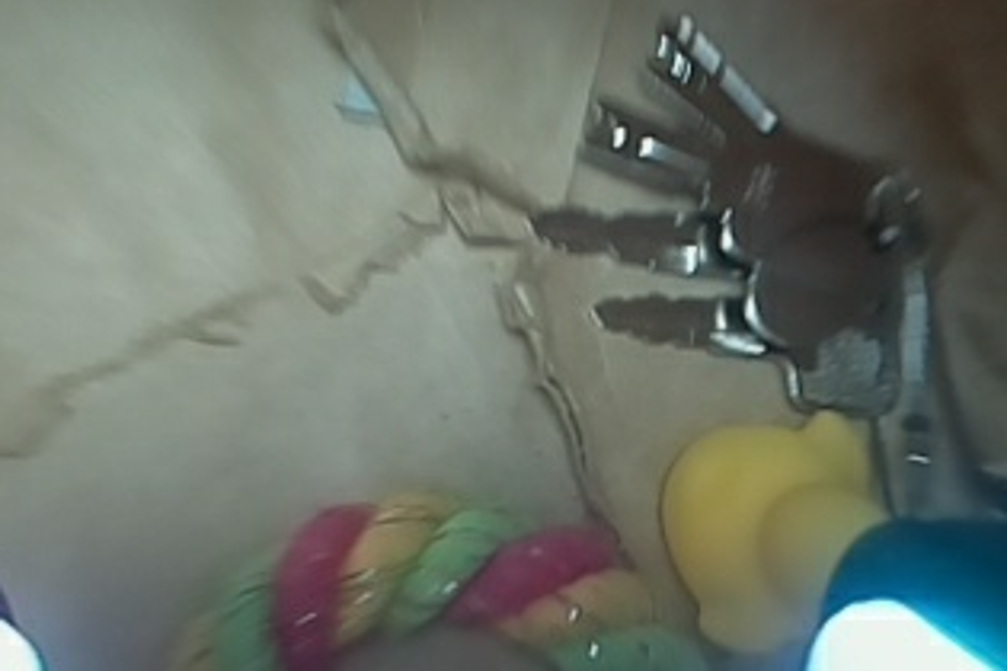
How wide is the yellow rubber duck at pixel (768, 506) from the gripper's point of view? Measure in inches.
approximately 1.1 inches
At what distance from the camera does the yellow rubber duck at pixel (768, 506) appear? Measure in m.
approximately 0.147 metres
